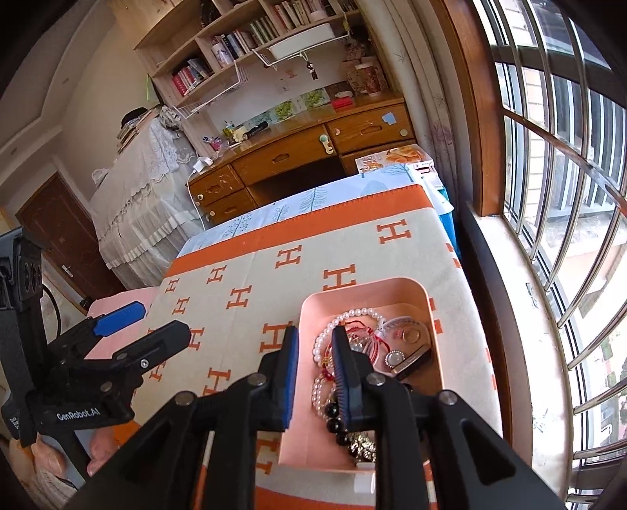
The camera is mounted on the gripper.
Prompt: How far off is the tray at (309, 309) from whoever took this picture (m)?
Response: It's about 0.259 m away.

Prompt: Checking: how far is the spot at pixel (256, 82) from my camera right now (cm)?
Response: 112.1 cm.

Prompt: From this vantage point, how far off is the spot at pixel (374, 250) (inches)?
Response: About 13.0 in from the camera.

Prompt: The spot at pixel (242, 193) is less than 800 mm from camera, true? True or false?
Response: false

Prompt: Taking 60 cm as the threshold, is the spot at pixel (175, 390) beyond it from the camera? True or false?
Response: false

